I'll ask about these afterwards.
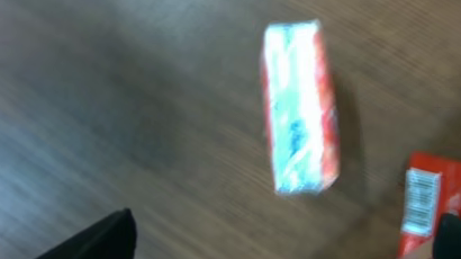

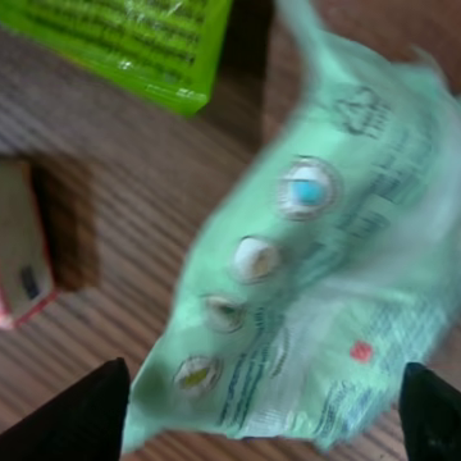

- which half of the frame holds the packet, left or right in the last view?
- Right.
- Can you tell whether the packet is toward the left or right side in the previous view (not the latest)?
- Right.
